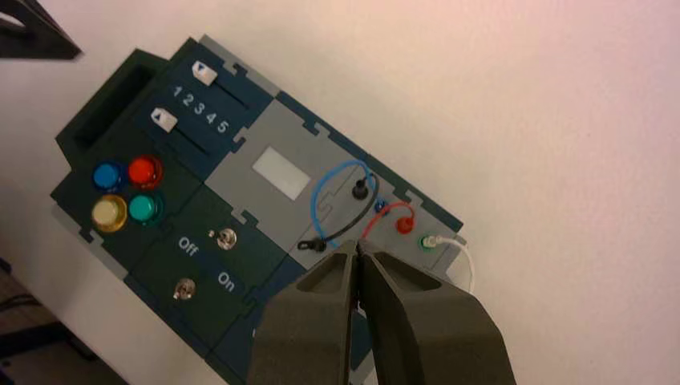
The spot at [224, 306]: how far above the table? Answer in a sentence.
Relative to the table, the height of the spot at [224, 306] is 8.8 centimetres.
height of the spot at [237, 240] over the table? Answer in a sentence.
Relative to the table, the height of the spot at [237, 240] is 8.7 centimetres.
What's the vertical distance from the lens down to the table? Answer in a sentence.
The camera is 37.3 centimetres above the table.
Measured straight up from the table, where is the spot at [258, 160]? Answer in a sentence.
The spot at [258, 160] is 8.7 centimetres above the table.
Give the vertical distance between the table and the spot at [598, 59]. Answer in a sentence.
Measured up from the table, the spot at [598, 59] is at 0.0 centimetres.
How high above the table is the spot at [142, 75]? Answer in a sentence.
The spot at [142, 75] is 7.7 centimetres above the table.
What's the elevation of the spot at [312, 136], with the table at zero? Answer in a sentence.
The spot at [312, 136] is 8.7 centimetres above the table.
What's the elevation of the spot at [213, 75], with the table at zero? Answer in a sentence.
Measured up from the table, the spot at [213, 75] is at 9.4 centimetres.
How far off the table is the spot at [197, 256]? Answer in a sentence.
Relative to the table, the height of the spot at [197, 256] is 8.7 centimetres.
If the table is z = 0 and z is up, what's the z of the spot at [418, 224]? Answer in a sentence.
The spot at [418, 224] is 8.8 centimetres above the table.
